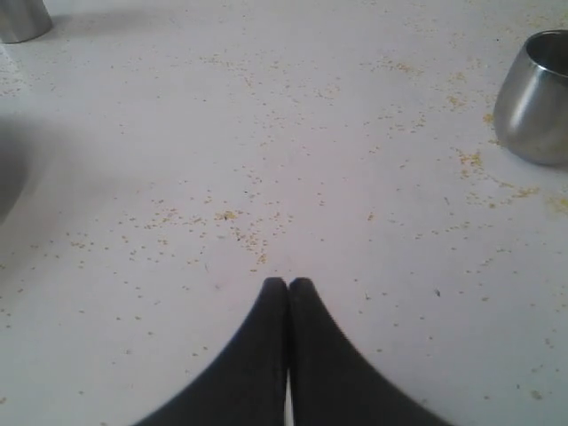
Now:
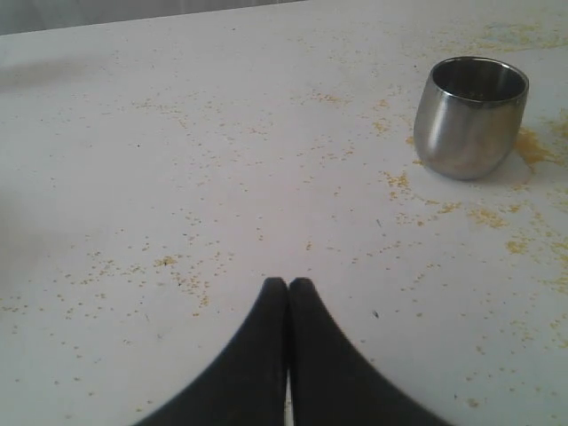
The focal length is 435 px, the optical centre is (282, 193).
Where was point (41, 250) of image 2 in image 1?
[108, 192]
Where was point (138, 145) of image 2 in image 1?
[203, 100]
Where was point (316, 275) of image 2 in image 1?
[376, 247]
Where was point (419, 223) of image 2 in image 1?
[491, 205]
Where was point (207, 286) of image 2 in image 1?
[265, 244]
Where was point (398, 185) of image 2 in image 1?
[471, 163]
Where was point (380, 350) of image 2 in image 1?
[440, 329]
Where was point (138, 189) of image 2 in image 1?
[202, 143]
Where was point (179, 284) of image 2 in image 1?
[238, 239]
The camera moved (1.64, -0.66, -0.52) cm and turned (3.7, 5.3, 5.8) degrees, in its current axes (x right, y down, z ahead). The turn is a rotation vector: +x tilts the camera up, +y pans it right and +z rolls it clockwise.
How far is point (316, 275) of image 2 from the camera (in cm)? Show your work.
Same point in image 1: (376, 247)
Lens distortion: small
Without the rotation = (376, 247) rotated by (-3.7, -5.3, -5.8) degrees = (342, 267)
Parallax in x = 342 - 316 = 26 px
Pixels from centre = 342 - 282 = 60 px
Depth = (focal length * move right - pixels from centre * move ahead) / parallax = (435 * 1.64 - 60 * (-0.52)) / 26 = (713.4 - (-31.2)) / 26 = 744.6 / 26 = 28.6 cm
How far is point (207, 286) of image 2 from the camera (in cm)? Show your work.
Same point in image 1: (265, 244)
Lens distortion: small
Without the rotation = (265, 244) rotated by (-3.7, -5.3, -5.8) degrees = (231, 277)
Parallax in x = 231 - 207 = 24 px
Pixels from centre = 231 - 282 = -51 px
Depth = (focal length * move right - pixels from centre * move ahead) / parallax = (435 * 1.64 - (-51) * (-0.52)) / 24 = (713.4 - 26.52) / 24 = 686.88 / 24 = 28.6 cm
